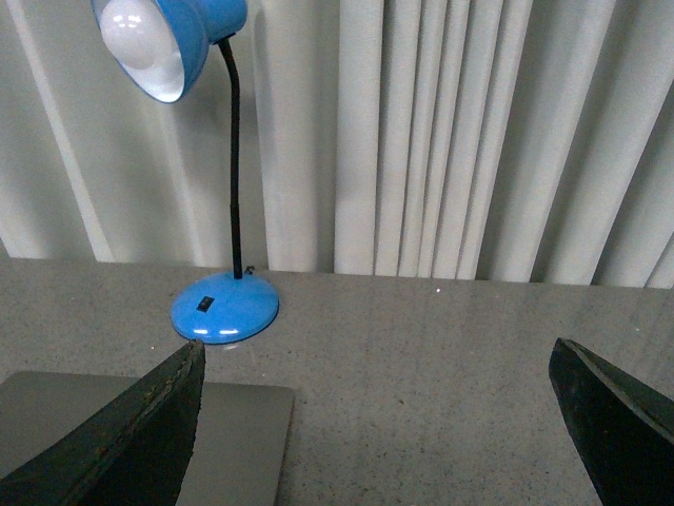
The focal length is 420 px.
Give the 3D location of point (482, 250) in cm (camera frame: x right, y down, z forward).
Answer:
(21.7, -1.2, 62.6)

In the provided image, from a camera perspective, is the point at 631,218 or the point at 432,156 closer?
the point at 432,156

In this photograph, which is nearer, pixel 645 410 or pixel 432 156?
pixel 645 410

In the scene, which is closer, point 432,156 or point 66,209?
point 432,156

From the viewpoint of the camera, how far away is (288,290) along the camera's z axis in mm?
598

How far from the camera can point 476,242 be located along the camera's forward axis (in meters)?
0.593

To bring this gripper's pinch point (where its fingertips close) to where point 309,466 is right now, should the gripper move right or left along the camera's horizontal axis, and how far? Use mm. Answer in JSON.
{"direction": "left", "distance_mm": 33}

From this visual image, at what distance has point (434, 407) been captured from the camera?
1.382 feet

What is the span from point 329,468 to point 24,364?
367 millimetres

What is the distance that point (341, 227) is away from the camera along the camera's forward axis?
0.601 meters

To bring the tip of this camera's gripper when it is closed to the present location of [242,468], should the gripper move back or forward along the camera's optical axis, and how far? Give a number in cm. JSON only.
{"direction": "forward", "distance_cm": 25.4}

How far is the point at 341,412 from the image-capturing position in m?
0.415

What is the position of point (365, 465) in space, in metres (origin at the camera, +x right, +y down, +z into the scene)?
(0.025, 0.182, 0.366)

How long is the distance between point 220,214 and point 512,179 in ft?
1.356

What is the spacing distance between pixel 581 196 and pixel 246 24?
0.478 meters

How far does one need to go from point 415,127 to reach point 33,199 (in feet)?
1.863

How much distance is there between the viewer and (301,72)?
49.1 centimetres

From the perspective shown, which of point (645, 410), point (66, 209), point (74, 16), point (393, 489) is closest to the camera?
point (645, 410)

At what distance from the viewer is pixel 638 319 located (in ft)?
1.794

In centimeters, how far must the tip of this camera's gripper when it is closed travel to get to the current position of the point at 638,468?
5.5

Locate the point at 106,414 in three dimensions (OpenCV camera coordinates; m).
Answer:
(-0.039, 0.026, 0.070)

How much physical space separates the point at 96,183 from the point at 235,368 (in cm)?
33.5

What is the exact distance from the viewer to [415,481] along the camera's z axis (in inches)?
13.93

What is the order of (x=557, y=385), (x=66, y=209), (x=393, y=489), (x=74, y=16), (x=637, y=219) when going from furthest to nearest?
1. (x=66, y=209)
2. (x=637, y=219)
3. (x=74, y=16)
4. (x=393, y=489)
5. (x=557, y=385)

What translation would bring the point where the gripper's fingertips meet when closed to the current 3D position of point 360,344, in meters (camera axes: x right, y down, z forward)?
(0.020, 0.081, 0.403)

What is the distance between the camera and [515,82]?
47.2 cm
